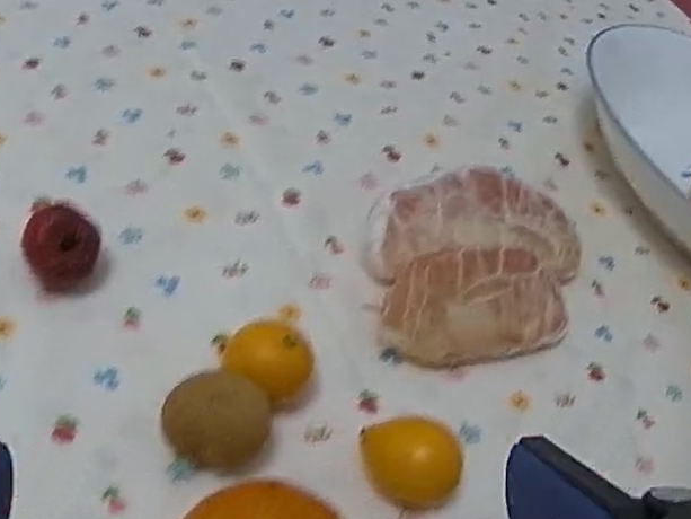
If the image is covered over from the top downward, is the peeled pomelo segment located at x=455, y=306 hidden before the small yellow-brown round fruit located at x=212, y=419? yes
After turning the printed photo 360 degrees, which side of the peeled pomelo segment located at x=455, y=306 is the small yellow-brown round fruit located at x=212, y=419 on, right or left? left
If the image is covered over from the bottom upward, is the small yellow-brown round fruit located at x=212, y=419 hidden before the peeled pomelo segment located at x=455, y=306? yes
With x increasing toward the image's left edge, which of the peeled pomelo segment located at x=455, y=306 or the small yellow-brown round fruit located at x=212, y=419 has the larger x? the small yellow-brown round fruit
